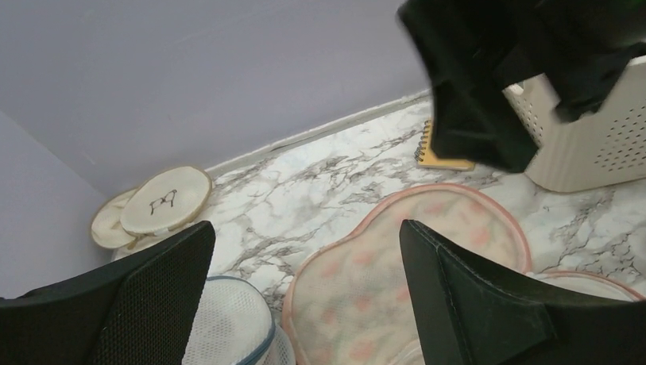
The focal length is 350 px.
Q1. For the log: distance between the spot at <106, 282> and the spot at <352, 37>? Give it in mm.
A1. Roughly 565 mm in a straight line.

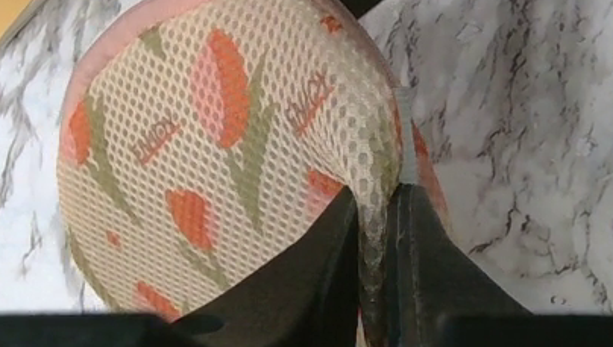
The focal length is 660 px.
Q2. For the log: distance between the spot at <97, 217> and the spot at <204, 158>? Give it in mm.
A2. Roughly 57 mm in a straight line.

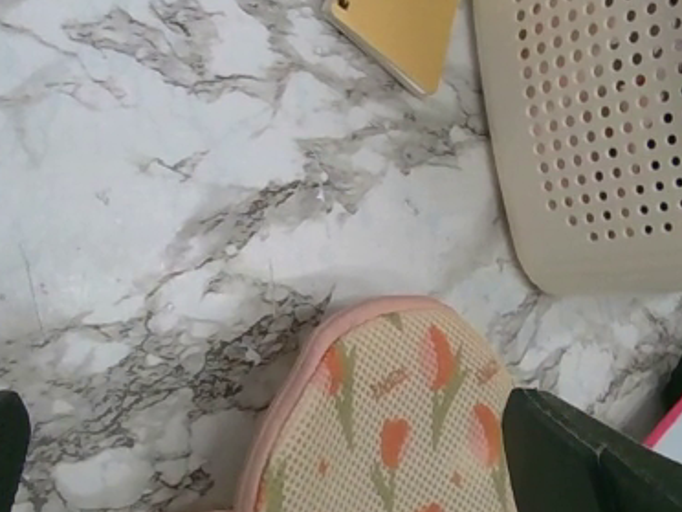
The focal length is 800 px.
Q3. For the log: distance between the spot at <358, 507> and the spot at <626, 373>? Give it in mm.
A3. Roughly 301 mm in a straight line.

